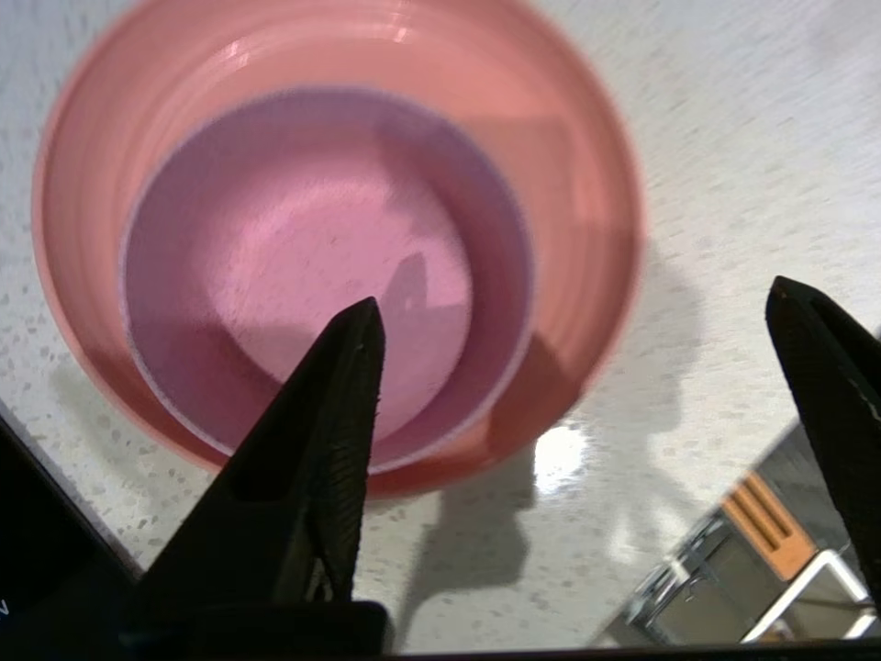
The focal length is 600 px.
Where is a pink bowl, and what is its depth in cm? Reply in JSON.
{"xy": [328, 200], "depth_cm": 23.2}
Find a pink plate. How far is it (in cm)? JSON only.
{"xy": [193, 56], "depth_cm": 22.4}
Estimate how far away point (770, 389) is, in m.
0.268
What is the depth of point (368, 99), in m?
0.204
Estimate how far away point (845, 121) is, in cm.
30.2
